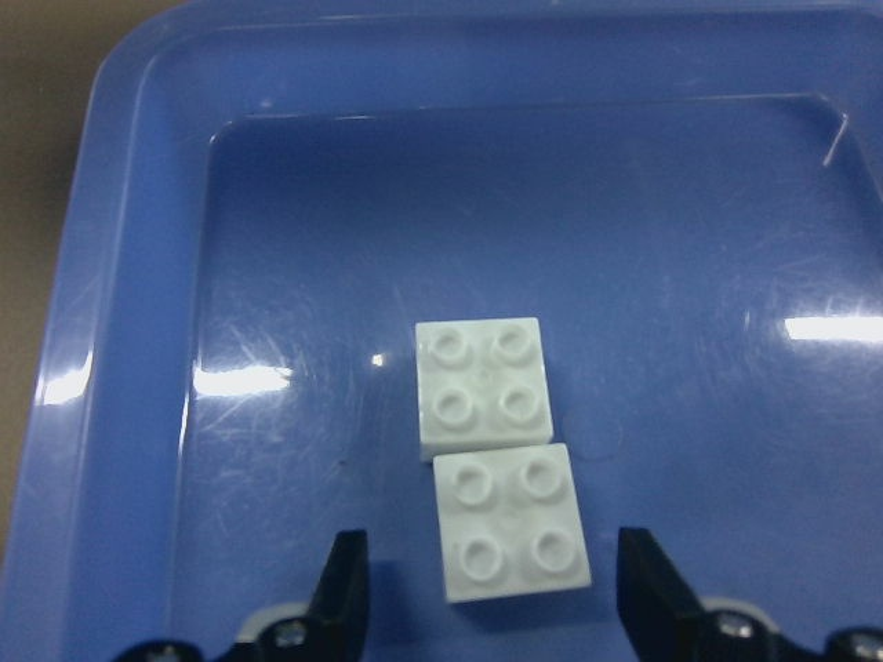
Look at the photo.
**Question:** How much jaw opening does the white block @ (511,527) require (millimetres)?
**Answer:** 32

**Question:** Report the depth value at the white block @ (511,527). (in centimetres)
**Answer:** 14.6

